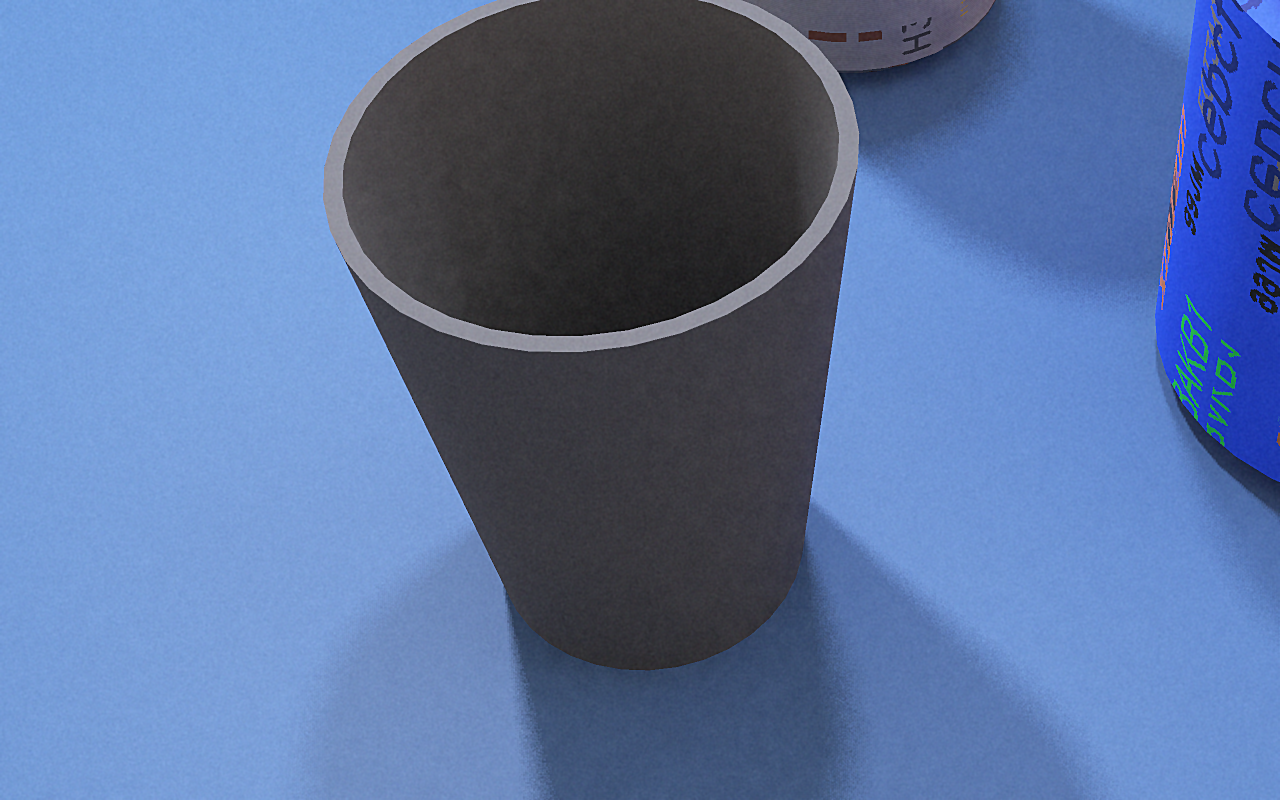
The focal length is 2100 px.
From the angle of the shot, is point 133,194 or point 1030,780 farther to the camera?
point 133,194

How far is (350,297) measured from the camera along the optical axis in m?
0.445

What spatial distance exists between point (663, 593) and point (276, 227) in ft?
0.503

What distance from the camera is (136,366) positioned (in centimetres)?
43.8

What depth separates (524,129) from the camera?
35.9cm

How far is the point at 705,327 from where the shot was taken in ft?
0.967

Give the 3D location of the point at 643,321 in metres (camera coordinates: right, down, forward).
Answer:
(0.001, -0.015, 0.391)

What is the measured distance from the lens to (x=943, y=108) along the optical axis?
18.28 inches

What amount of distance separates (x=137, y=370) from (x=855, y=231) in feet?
0.502

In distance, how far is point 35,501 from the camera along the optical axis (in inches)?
16.41

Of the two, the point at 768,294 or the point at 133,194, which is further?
the point at 133,194

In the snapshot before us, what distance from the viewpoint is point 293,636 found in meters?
0.389

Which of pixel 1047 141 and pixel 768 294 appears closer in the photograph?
pixel 768 294

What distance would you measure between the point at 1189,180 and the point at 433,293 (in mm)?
133

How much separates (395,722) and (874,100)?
0.183 metres

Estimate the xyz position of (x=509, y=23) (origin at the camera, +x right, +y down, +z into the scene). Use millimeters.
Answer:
(-21, -62, 345)

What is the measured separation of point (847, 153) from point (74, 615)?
179 millimetres

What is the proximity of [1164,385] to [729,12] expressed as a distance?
0.416 feet

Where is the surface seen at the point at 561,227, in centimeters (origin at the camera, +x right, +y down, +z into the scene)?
(-1.4, -3.1, 37.4)

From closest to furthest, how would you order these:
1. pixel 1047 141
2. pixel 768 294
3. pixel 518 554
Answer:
pixel 768 294 → pixel 518 554 → pixel 1047 141

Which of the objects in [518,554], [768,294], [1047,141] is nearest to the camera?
[768,294]

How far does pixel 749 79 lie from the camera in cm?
34.3

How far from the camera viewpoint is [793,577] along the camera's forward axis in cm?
38.4
